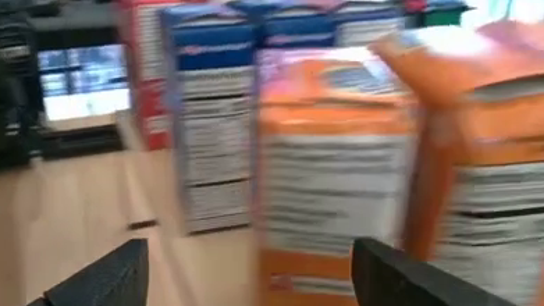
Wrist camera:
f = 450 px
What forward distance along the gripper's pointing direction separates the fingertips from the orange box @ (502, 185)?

Approximately 0.6 in

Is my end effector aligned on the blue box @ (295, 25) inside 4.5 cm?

No

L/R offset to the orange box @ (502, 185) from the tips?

2.6 in right

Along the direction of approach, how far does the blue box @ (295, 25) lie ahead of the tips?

Approximately 5.9 in

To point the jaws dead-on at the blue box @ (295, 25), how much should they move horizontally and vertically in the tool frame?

1.2 in right / 1.9 in up

